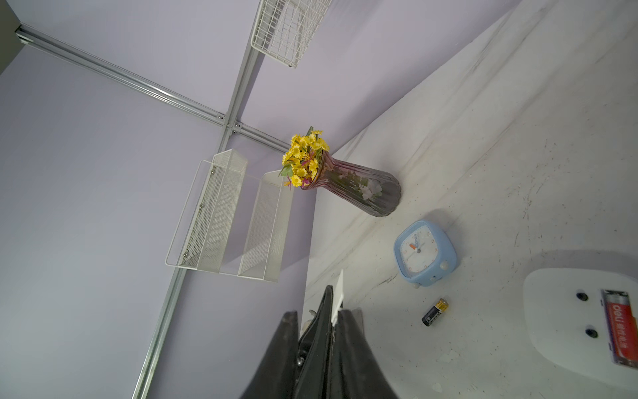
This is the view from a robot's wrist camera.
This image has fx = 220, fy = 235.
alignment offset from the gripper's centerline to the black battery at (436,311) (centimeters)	19.3 to the right; 22.9 down
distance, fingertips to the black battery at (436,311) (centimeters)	35.0
